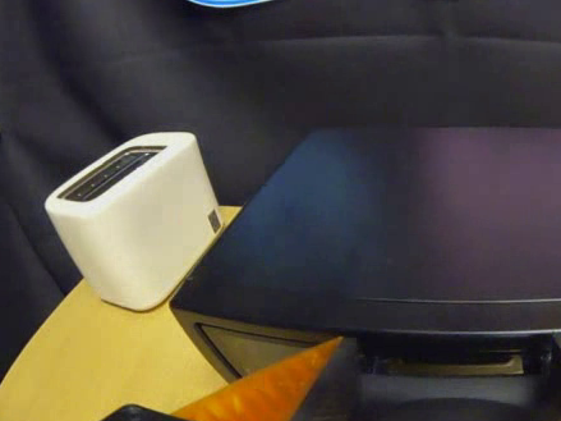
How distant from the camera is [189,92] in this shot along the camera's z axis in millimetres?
632

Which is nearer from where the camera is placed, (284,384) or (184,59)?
(284,384)

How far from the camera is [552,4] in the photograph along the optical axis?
39.2 cm

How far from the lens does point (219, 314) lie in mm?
184

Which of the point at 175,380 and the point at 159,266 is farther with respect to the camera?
the point at 159,266

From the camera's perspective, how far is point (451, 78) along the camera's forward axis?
505 millimetres

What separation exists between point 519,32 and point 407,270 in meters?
0.463

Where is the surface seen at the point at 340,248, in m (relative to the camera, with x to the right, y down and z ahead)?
(0.028, 0.021, 0.202)

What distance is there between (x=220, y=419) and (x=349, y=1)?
54.2 centimetres

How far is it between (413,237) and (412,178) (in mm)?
63

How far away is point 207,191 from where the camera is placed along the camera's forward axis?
561 mm

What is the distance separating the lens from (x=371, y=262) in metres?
0.187

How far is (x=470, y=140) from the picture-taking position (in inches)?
10.76

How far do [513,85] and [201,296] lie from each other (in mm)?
510

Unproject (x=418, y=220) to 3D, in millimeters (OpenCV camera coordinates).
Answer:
(70, 6, 206)

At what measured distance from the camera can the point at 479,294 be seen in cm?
15.1
